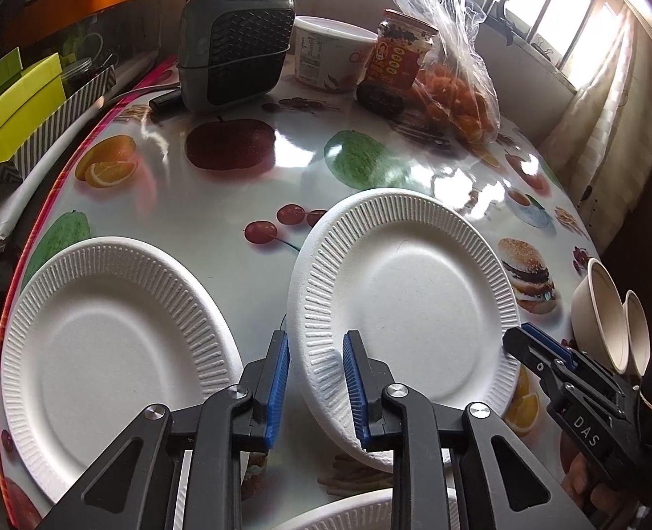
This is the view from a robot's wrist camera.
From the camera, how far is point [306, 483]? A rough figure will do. 105 mm
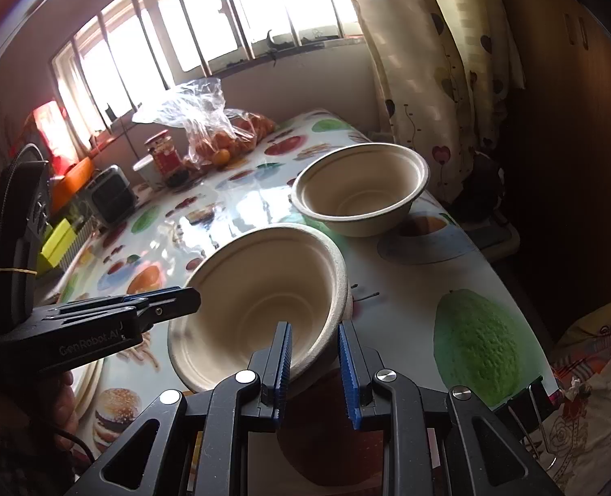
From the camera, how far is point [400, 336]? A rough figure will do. 154 mm
